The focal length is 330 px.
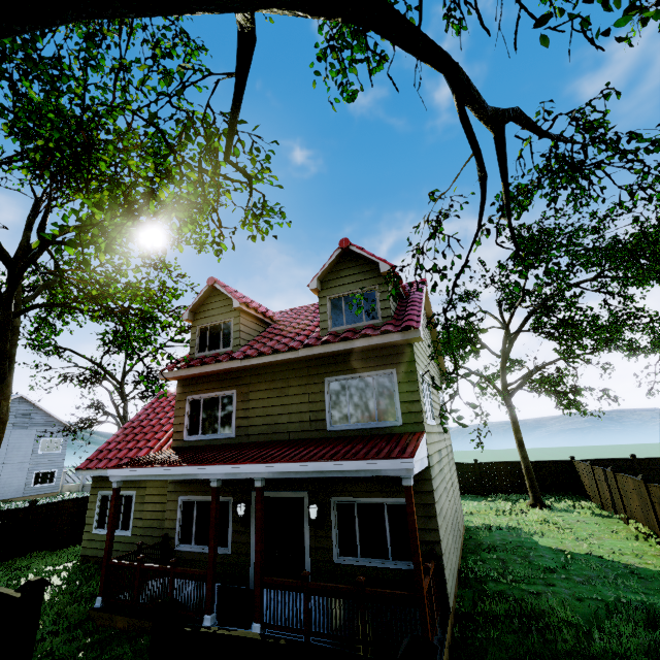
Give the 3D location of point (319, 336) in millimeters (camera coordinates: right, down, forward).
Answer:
(-312, 193, 9516)

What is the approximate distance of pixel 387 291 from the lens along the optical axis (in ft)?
30.0

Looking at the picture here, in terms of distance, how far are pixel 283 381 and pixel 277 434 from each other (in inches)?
59.3

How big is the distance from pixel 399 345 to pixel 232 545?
7.01 meters

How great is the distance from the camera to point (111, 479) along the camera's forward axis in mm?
8648

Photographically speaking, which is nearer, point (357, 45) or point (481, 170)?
point (481, 170)

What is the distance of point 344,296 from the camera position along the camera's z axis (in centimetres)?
970

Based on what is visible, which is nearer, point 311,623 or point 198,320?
point 311,623

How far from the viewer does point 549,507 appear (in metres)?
16.2

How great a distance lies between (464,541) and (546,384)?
25.1ft

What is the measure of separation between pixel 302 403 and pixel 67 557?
39.2ft

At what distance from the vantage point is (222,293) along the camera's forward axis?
11.6m

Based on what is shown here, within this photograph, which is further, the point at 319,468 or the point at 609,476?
the point at 609,476

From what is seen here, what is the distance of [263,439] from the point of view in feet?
30.9

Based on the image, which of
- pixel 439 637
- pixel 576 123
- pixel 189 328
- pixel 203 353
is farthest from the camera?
pixel 189 328

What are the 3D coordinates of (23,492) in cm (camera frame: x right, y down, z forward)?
(-2846, 1507, 3061)

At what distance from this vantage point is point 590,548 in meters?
10.6

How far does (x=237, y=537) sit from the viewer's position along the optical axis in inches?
352

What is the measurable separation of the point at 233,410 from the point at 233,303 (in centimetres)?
345

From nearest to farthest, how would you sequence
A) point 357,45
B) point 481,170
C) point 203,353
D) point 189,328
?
point 481,170
point 357,45
point 203,353
point 189,328

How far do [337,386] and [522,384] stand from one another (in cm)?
1382

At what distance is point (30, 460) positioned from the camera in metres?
31.5

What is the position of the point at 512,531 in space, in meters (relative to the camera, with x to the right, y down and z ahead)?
(7.05, 7.81, 12.78)
